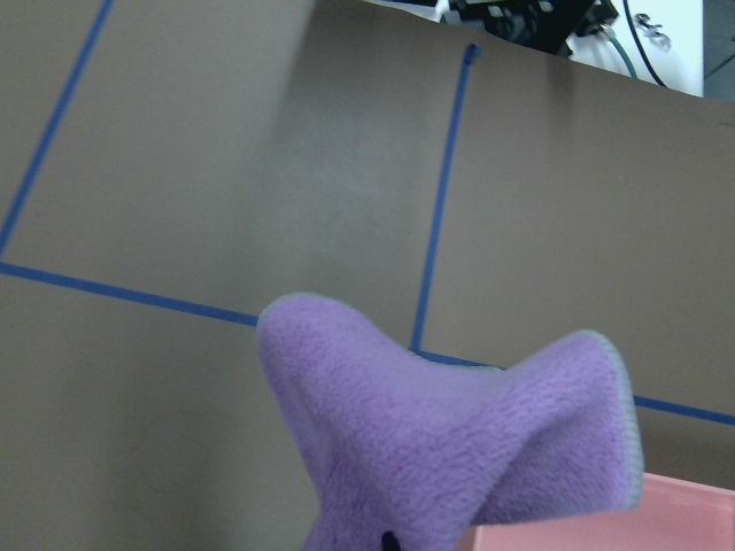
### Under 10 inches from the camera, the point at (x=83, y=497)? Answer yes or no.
no

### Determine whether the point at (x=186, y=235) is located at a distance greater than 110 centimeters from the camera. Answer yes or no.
no

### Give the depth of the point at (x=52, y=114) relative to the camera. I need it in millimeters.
512 millimeters

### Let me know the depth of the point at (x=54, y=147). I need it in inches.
19.9 inches

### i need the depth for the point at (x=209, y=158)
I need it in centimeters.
53.2 centimeters

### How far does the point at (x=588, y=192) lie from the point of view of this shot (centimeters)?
60.8 centimeters

